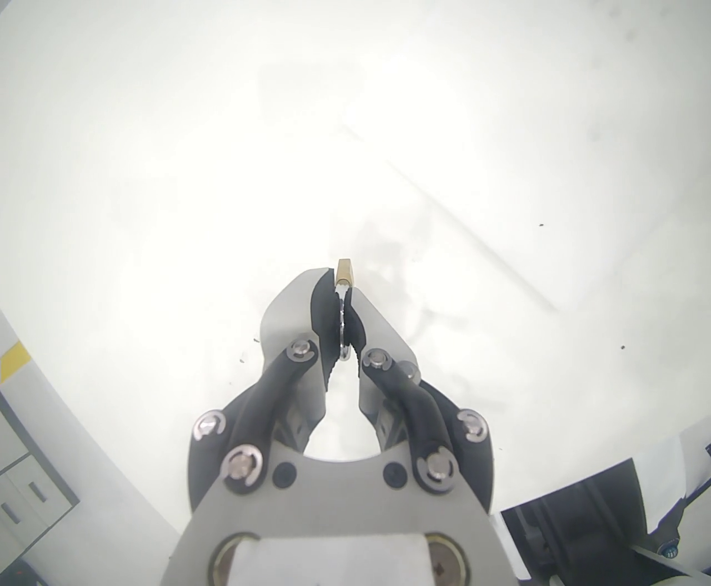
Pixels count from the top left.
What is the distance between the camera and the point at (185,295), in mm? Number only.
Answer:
209
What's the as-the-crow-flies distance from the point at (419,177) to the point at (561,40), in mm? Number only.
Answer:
117
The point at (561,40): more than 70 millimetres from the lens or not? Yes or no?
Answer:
Yes.
